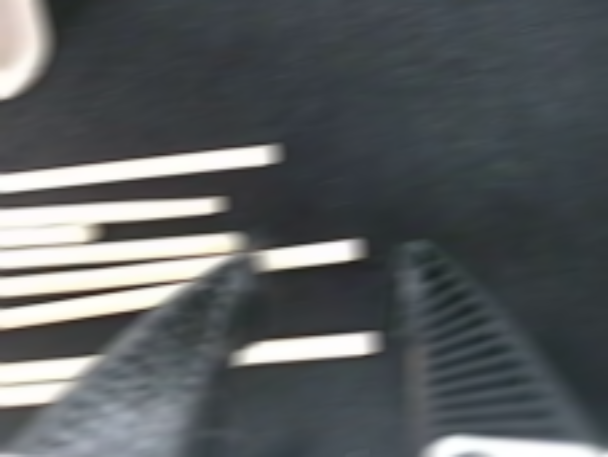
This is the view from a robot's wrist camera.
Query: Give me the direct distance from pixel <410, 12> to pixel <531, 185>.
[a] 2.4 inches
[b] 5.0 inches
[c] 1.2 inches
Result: [a]
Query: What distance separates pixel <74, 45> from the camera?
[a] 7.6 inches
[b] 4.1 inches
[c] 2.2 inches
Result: [a]
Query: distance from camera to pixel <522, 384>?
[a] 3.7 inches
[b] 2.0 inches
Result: [a]
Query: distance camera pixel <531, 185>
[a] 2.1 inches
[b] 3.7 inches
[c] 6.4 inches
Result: [c]
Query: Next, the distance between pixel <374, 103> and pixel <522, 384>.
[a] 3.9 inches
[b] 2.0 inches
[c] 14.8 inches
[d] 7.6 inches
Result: [a]
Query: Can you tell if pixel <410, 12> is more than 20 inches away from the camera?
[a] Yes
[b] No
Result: [b]
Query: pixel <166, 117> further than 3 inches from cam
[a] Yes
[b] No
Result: [a]
